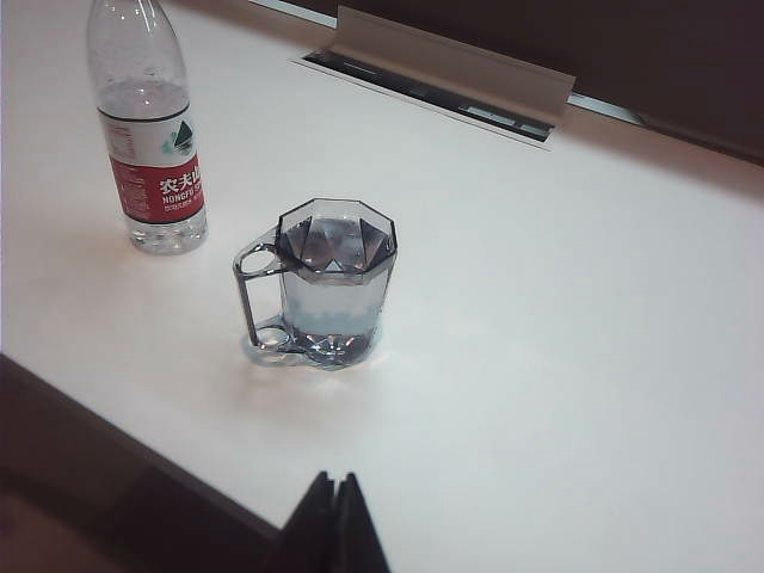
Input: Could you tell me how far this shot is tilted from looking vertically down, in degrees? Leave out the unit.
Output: 47
